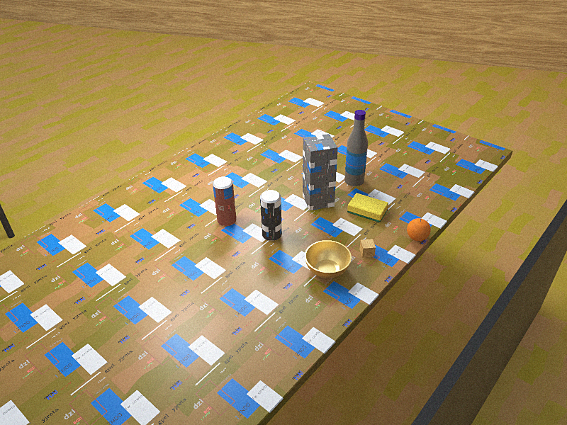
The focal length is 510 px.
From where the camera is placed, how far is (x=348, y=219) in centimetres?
141.2

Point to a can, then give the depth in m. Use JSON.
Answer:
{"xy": [225, 201], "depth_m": 1.341}

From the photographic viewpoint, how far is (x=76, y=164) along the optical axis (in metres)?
2.738

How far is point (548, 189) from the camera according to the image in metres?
2.499

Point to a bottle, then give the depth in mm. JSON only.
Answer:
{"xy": [356, 151], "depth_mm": 1457}

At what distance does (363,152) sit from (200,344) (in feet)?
2.332

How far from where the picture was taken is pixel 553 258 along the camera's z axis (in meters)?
1.415

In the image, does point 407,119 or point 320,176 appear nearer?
point 320,176

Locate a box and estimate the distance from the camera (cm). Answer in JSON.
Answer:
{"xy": [319, 171], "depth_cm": 136.9}

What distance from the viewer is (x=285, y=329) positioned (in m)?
1.126

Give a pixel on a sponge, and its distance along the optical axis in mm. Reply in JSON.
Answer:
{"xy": [368, 207], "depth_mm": 1406}

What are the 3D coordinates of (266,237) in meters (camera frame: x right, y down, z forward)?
(-0.044, 0.066, 1.342)

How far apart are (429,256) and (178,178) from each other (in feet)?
3.724

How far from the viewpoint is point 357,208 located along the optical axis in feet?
4.623

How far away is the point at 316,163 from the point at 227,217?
0.277m

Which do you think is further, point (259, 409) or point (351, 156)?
point (351, 156)

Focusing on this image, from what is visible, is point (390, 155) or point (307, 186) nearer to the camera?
point (307, 186)

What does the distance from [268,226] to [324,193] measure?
0.677 ft

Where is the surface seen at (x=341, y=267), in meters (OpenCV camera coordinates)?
(0.144, 0.135, 1.257)

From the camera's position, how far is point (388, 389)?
1673 millimetres

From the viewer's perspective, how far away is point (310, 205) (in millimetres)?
1435
